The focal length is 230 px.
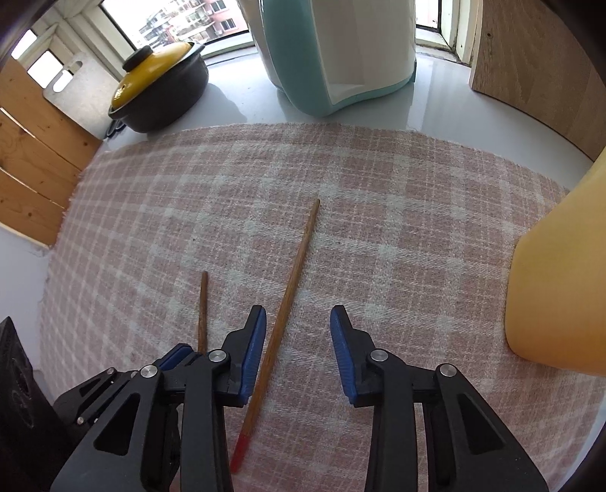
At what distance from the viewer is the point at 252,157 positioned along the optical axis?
190 mm

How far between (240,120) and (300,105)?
0.313ft

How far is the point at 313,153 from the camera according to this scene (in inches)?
6.94

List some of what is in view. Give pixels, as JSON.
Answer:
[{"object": "yellow bin", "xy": [560, 294]}]

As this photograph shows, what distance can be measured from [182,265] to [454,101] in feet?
1.022

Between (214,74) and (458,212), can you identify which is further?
(214,74)

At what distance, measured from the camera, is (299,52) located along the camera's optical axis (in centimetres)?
10.3

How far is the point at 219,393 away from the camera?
0.209ft

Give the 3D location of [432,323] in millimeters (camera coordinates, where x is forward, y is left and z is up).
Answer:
(122, -82, -44)

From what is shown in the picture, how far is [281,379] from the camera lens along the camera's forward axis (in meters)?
0.133

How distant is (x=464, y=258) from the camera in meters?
0.127

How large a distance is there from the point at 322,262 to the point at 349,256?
18mm

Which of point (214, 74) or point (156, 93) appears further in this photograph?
point (214, 74)

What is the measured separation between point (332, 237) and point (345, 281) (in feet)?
0.099

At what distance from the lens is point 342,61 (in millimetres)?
132

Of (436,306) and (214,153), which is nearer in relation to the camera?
(436,306)

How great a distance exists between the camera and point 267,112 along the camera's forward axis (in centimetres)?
21.0

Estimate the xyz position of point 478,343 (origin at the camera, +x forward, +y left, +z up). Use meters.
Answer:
(0.109, -0.116, -0.059)
